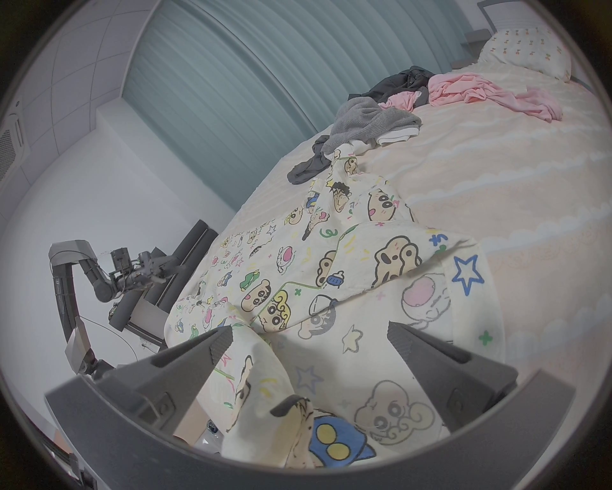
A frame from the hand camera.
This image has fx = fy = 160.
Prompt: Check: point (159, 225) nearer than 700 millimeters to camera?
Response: No

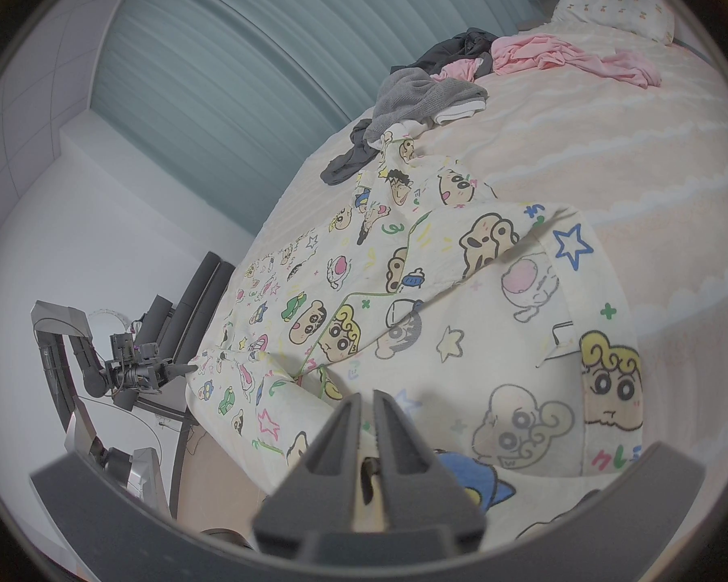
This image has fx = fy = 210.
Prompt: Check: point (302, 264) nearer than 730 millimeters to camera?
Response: Yes

